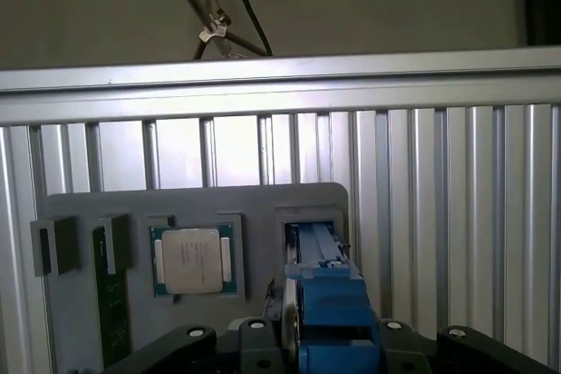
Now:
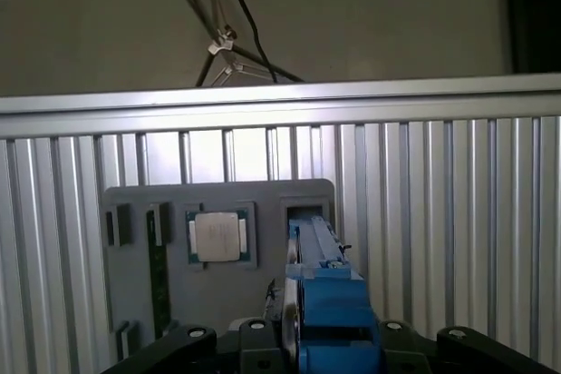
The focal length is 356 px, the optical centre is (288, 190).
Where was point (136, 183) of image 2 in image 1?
[87, 190]
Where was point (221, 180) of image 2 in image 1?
[199, 184]
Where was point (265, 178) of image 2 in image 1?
[256, 182]
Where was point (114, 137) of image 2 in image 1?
[57, 128]
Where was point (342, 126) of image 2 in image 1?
[358, 113]
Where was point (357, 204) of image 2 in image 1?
[378, 216]
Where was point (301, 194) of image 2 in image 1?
[303, 204]
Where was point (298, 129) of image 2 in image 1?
[300, 117]
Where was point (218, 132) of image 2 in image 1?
[195, 121]
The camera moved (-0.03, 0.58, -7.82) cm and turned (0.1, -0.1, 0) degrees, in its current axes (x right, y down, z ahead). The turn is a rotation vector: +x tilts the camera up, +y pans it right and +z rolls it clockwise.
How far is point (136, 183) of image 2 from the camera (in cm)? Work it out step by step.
Same point in image 1: (87, 190)
Lens distortion: small
With the camera's turn undone = (87, 190) rotated by (-0.1, 0.1, 0) degrees = (88, 191)
Shift in x = 88 − 136 = -48 px
Pixels from centre = 88 − 288 = -200 px
Depth = (focal length × move right − pixels from centre × move ahead) / shift = (356 × (-0.03) − (-200) × (-7.82)) / (-48) = (-10.68 − 1564) / (-48) = -1574.68 / (-48) = 32.8 cm
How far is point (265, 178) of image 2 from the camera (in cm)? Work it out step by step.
Same point in image 1: (256, 182)
Lens distortion: small
With the camera's turn undone = (256, 182) rotated by (-0.1, 0.1, 0) degrees = (257, 183)
Shift in x = 257 − 265 = -8 px, too small to triangulate
Estimated depth ≈ 32.1 cm
